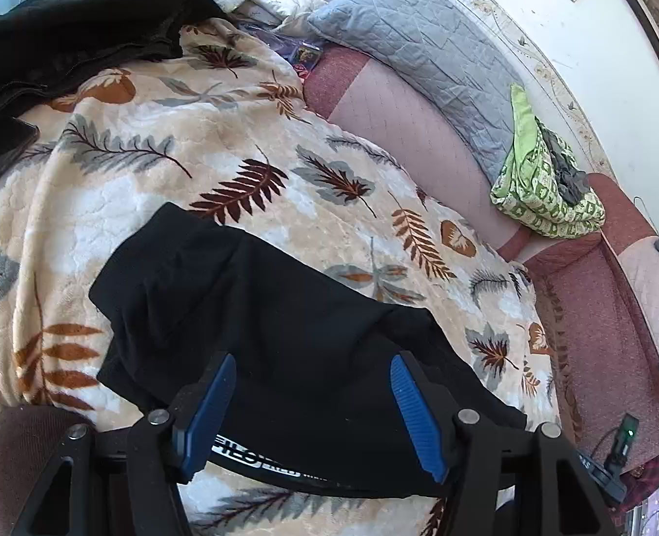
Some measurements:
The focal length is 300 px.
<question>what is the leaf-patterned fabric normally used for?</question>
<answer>covering a bed or couch</answer>
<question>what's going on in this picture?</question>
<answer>a gripper with blue pads is in front of a folded black garment lying on a cream leaf-print cover, with pinkish-red upholstered seating and other fabrics in the background.</answer>
<question>Would you say the spot at pixel <264, 279> or the green patterned cloth at pixel <540, 179> is farther from the camera? Answer in a sentence.</question>
<answer>Of the two, the spot at pixel <264, 279> and the green patterned cloth at pixel <540, 179>, the farther is the green patterned cloth at pixel <540, 179>.</answer>
